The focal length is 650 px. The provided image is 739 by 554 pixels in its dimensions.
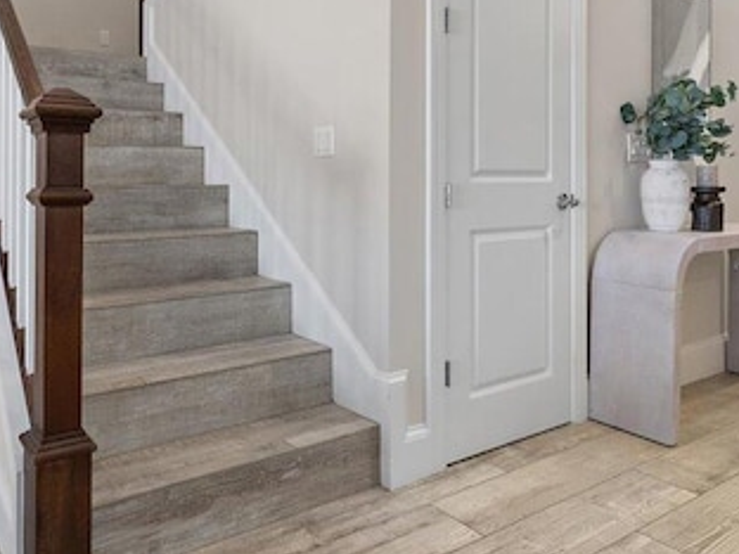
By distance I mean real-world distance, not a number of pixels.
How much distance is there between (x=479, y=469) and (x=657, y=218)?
4.42ft

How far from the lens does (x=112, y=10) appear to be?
4302 mm

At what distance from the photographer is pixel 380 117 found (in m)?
2.12

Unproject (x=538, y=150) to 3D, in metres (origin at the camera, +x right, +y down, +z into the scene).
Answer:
(0.62, -0.50, 2.66)

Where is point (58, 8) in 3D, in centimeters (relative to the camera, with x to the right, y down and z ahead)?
(-216, -187, 402)

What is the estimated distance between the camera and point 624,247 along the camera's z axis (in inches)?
114

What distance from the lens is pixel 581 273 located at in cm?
290

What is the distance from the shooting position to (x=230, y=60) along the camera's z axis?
2777 millimetres

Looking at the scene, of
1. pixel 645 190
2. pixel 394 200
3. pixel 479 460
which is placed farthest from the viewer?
pixel 645 190

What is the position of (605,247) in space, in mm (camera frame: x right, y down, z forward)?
(923, -145, 2965)

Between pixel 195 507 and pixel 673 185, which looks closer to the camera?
pixel 195 507

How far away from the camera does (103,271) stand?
90.9 inches

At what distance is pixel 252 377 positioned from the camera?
219cm

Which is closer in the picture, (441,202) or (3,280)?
(3,280)

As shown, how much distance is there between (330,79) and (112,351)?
1221 millimetres

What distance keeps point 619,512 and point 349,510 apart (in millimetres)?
808

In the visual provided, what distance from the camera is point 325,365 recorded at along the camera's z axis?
239 cm

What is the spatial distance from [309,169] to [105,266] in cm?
85

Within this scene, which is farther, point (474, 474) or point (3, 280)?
point (474, 474)

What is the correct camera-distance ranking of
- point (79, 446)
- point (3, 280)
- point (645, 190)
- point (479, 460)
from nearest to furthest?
1. point (79, 446)
2. point (3, 280)
3. point (479, 460)
4. point (645, 190)

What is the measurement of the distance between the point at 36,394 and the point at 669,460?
222 centimetres

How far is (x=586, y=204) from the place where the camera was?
2918mm

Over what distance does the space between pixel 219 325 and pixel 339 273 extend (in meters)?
0.48
